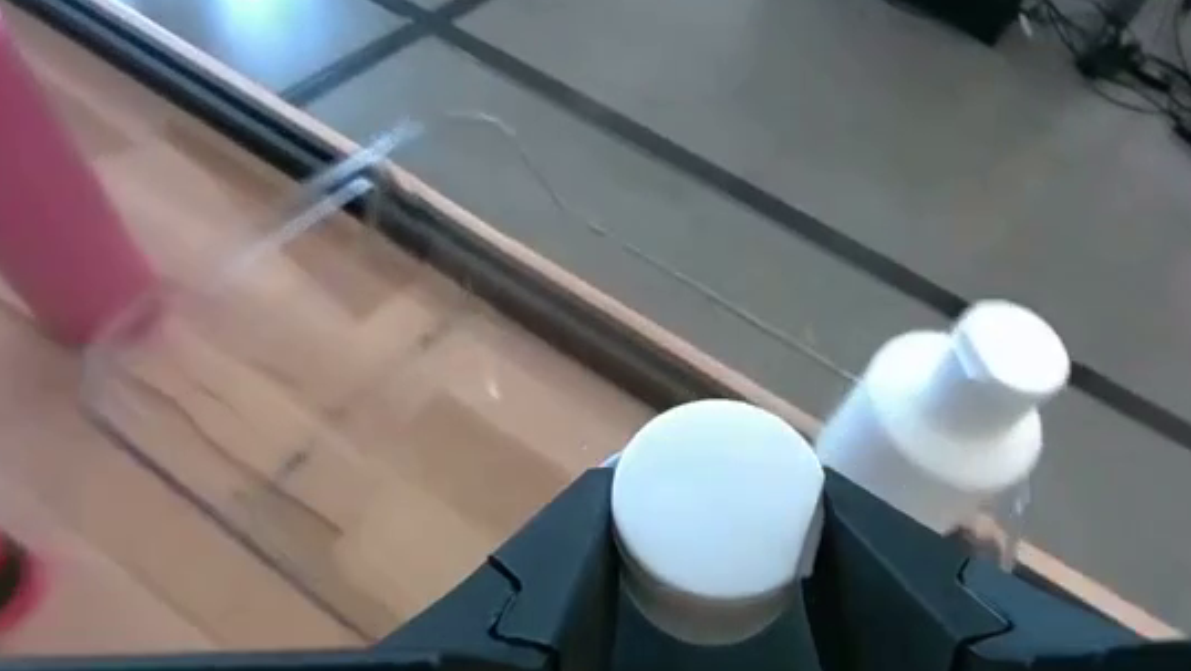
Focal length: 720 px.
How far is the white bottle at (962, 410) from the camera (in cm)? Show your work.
Physical span ≈ 4.8 cm
Edge pixels: (878, 354), (1034, 459)
Span in the image = √((1034 − 878)² + (459 − 354)²) = 188 px
Distance from the camera = focal length × physical span / span in the image = 720 × 4.8 / 188 = 18.4 cm
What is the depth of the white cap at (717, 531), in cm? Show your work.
Physical span ≈ 3.3 cm
Edge pixels: (717, 401), (717, 643)
Span in the image = 643 − 401 = 242 px
Distance from the camera = focal length × physical span / span in the image = 720 × 3.3 / 242 = 9.8 cm
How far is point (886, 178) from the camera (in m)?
1.836
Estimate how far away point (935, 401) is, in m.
0.181
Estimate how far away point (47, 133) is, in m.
0.250
